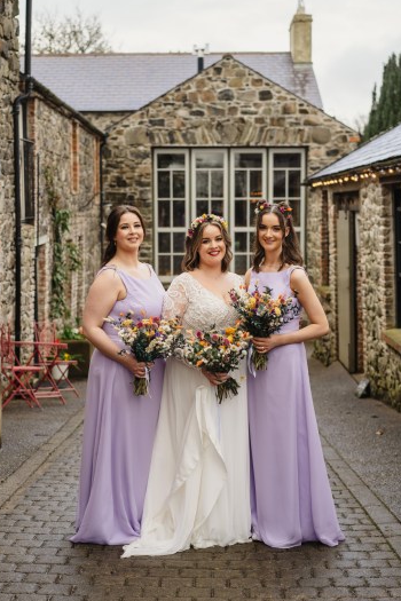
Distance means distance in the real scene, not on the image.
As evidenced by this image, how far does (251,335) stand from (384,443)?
3957 mm

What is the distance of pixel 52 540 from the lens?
6235mm

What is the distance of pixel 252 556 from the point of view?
590 cm

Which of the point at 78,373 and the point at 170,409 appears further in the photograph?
the point at 78,373

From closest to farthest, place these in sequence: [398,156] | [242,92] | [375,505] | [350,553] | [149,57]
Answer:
1. [350,553]
2. [375,505]
3. [398,156]
4. [242,92]
5. [149,57]

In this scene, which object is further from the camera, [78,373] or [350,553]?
[78,373]

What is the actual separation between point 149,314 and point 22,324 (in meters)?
6.52

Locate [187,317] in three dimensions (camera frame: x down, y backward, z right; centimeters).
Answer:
(11, -629, -8)

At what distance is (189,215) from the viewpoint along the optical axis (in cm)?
2097

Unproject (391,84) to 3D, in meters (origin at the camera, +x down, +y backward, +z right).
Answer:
(-6.16, -27.95, 5.43)

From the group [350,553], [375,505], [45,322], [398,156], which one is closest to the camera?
[350,553]

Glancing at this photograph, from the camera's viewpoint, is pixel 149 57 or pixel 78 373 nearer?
pixel 78 373

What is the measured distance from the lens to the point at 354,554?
593 cm

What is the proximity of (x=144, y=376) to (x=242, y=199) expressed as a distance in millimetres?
14889

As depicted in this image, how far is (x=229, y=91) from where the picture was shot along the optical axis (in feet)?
66.5

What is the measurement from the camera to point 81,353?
1501 cm

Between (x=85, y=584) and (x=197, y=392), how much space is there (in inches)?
56.9

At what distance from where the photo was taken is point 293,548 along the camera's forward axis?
609 cm

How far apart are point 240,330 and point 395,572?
5.65 feet

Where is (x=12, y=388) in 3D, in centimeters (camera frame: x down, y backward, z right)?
(109, -1204, -233)

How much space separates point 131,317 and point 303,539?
70.6 inches

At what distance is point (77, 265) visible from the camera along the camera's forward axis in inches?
641

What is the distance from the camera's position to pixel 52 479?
7.97 metres
